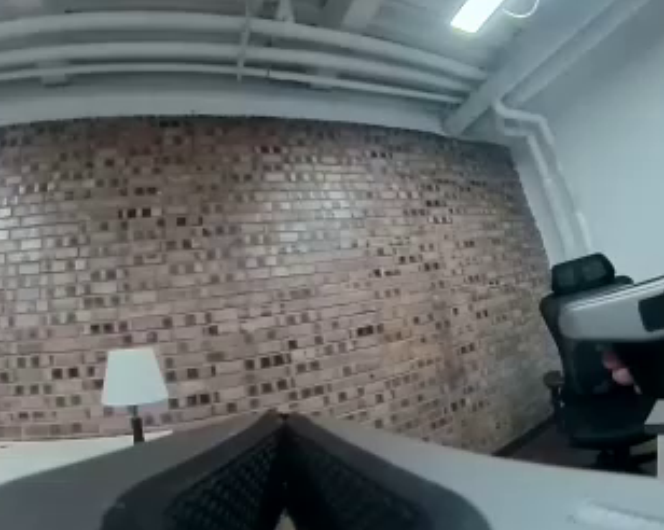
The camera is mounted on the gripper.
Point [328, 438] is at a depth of 0.09 m.
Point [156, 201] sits 1.43 m from the camera.
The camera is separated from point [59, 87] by 1.32 m.
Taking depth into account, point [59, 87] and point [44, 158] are 0.51 m apart.
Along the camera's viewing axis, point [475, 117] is 2.31 m out.
